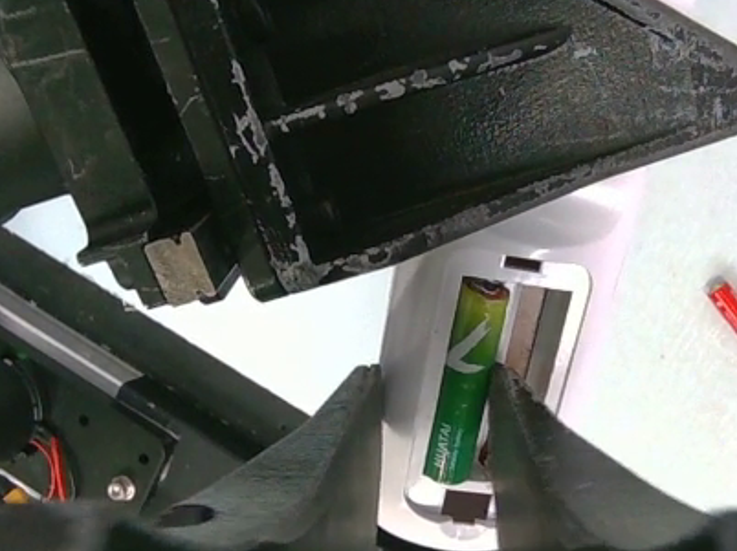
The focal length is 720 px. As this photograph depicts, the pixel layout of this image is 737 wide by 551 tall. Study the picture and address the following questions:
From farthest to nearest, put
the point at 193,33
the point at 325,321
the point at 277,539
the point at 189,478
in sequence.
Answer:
the point at 189,478 → the point at 325,321 → the point at 193,33 → the point at 277,539

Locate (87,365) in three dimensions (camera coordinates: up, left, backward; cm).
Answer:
(-4.9, 15.1, -40.0)

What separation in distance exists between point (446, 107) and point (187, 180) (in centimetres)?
4.1

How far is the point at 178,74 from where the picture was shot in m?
0.100

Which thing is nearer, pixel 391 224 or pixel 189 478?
pixel 391 224

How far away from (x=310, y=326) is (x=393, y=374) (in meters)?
0.220

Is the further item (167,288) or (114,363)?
(114,363)

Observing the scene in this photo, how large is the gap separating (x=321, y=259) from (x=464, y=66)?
3.7 cm

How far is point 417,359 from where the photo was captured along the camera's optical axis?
0.472 feet

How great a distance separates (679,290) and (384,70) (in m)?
0.246

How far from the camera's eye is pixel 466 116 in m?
0.113

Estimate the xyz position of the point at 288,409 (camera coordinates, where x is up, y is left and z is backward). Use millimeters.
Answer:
(-70, 41, -377)

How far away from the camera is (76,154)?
3.97 inches

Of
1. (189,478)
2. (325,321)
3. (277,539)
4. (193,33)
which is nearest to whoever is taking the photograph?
(277,539)

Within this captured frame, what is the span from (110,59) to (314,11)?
0.097ft

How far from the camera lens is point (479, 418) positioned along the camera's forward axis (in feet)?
0.481

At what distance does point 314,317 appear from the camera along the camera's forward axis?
1.200ft

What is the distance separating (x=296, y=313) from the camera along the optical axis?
14.51 inches

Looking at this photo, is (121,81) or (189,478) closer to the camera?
(121,81)

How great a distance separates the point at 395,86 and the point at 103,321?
1.101 feet

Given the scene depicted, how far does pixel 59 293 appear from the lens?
412mm

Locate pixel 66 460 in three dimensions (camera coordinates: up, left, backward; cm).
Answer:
(-10.1, 16.3, -40.3)

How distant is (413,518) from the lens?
15.3 cm
